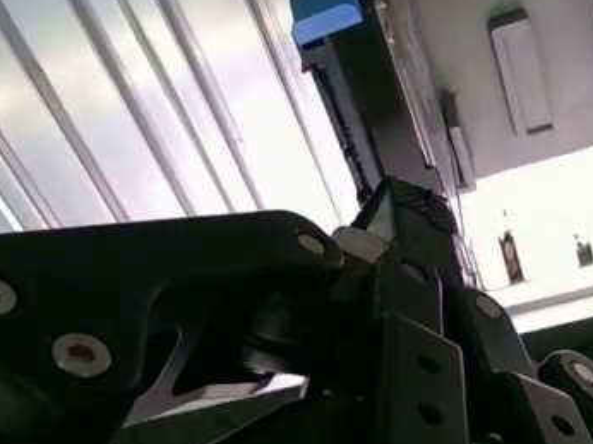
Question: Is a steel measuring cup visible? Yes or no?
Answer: no

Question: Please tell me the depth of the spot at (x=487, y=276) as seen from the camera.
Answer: Depth: 38 centimetres.

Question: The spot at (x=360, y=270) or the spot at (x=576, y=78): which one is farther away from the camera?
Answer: The spot at (x=576, y=78), I'd say.

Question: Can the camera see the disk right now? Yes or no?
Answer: yes

